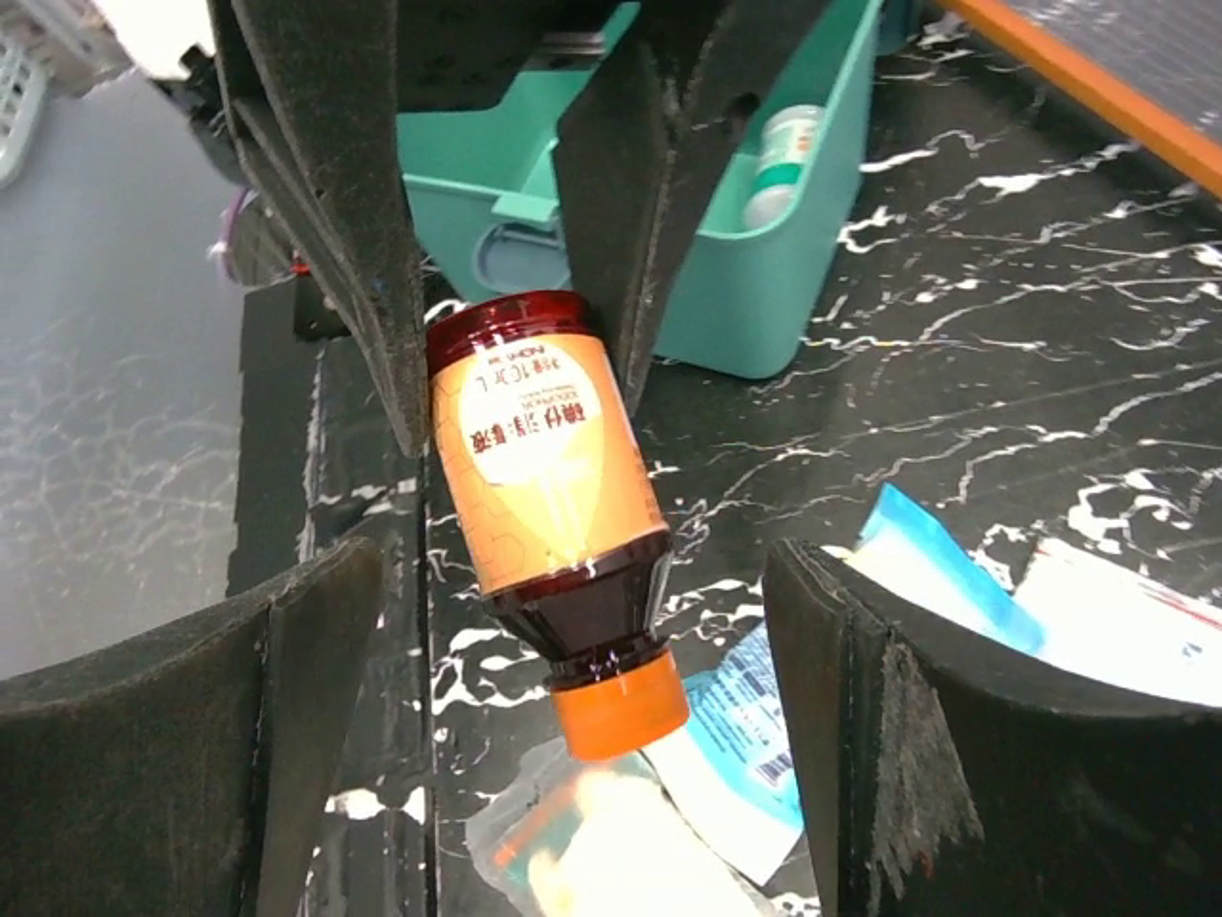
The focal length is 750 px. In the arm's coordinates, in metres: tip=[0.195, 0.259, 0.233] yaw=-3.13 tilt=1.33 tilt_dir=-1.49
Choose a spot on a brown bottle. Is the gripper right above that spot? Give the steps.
Brown bottle: at (566, 533)
Going straight down, the gripper lands at: (574, 553)
Offset right in the image ≈ -0.001 m
Offset up in the image ≈ 0.003 m
Image right, in the arm's axes = (cos(yaw), sin(yaw)) = (cos(-3.13), sin(-3.13)) = (-1.000, -0.012)
Image up, in the arm's axes = (-sin(yaw), cos(yaw)) = (0.012, -1.000)
Move = offset right × image right + offset up × image up = -0.001 × (-1.000, -0.012) + 0.003 × (0.012, -1.000) = (0.001, -0.003) m
Goal = tip + move = (0.195, 0.259) + (0.001, -0.003) = (0.196, 0.256) m
Length of the move = √(0.001² + (-0.003)²) = 0.003 m
Lined up (within 0.02 m)? 0.003 < 0.02, so yes
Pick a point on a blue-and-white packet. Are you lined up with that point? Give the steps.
Blue-and-white packet: at (722, 768)
Going straight down, the gripper lands at: (574, 553)
Offset right in the image ≈ 0.010 m
Offset up in the image ≈ -0.031 m
Image right, in the arm's axes = (cos(yaw), sin(yaw)) = (cos(-3.13), sin(-3.13)) = (-1.000, -0.012)
Image up, in the arm's axes = (-sin(yaw), cos(yaw)) = (0.012, -1.000)
Move = offset right × image right + offset up × image up = 0.010 × (-1.000, -0.012) + (-0.031) × (0.012, -1.000) = (-0.010, 0.031) m
Goal = tip + move = (0.195, 0.259) + (-0.010, 0.031) = (0.185, 0.290) m
Length of the move = √((-0.010)² + 0.031²) = 0.033 m
Lined up (within 0.02 m)? 0.033 ≥ 0.02, so no
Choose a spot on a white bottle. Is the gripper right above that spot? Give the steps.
White bottle: at (787, 142)
Going straight down, the gripper lands at: (574, 553)
Offset right in the image ≈ 0.067 m
Offset up in the image ≈ 0.266 m
Image right, in the arm's axes = (cos(yaw), sin(yaw)) = (cos(-3.13), sin(-3.13)) = (-1.000, -0.012)
Image up, in the arm's axes = (-sin(yaw), cos(yaw)) = (0.012, -1.000)
Move = offset right × image right + offset up × image up = 0.067 × (-1.000, -0.012) + 0.266 × (0.012, -1.000) = (-0.064, -0.267) m
Goal = tip + move = (0.195, 0.259) + (-0.064, -0.267) = (0.131, -0.008) m
Length of the move = √((-0.064)² + (-0.267)²) = 0.275 m
Lined up (within 0.02 m)? 0.275 ≥ 0.02, so no
